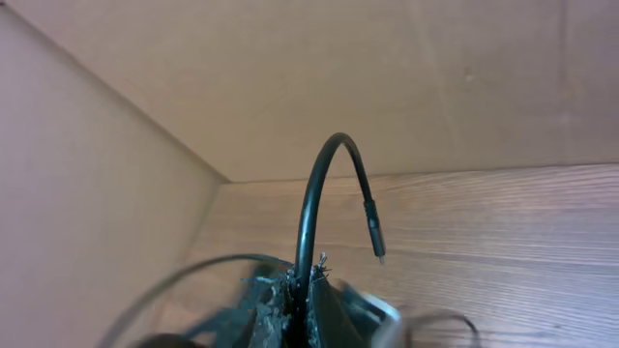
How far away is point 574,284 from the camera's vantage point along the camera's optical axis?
1.354 ft

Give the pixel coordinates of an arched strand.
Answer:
(311,204)

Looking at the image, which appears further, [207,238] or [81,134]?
[207,238]

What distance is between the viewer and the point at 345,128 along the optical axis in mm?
579

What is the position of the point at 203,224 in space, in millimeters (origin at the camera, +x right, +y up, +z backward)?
(-317, -161, -964)

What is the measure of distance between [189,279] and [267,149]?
44.0 cm

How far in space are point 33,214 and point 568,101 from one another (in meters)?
0.955

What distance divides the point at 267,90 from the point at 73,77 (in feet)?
1.598

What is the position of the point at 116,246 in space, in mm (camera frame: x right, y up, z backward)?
(-473, -186, -774)

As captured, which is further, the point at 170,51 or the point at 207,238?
the point at 207,238

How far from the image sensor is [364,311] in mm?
305

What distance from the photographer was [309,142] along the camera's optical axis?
2.158 ft

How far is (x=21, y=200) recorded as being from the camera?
0.632m

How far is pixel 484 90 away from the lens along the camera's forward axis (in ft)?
1.376

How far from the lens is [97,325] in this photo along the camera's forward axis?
735 mm

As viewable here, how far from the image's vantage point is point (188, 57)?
538mm

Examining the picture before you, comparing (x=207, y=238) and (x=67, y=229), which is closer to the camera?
(x=67, y=229)

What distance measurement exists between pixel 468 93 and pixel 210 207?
0.802m
